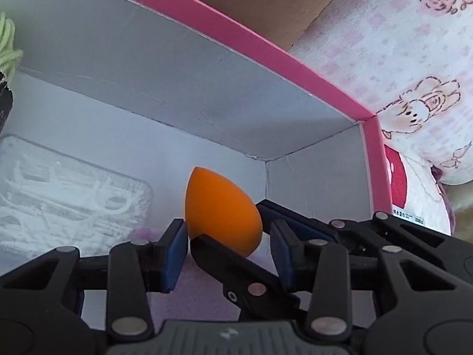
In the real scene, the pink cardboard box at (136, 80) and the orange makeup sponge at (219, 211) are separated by 0.09m, point to point.
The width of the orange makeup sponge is 0.04m.
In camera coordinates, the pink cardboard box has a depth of 0.19m.
